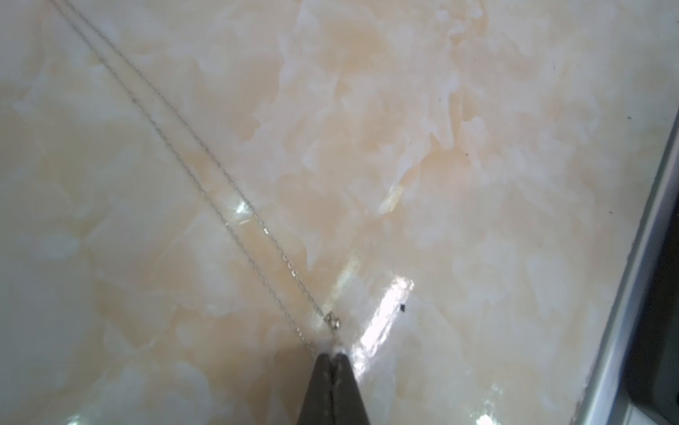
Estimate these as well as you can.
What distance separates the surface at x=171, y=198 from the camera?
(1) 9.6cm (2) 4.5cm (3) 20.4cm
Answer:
(1) 9.6cm
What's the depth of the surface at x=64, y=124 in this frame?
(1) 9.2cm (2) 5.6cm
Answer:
(1) 9.2cm
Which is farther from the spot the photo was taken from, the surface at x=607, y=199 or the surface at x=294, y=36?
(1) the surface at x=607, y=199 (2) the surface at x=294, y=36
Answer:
(1) the surface at x=607, y=199
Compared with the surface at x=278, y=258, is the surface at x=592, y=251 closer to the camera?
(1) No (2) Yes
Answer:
(1) No
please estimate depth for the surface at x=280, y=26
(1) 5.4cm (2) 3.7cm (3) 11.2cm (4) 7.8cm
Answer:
(3) 11.2cm
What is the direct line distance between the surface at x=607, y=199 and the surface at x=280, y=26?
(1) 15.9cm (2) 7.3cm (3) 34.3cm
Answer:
(1) 15.9cm
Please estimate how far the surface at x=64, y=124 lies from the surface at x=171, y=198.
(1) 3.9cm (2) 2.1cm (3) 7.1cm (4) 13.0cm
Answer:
(1) 3.9cm
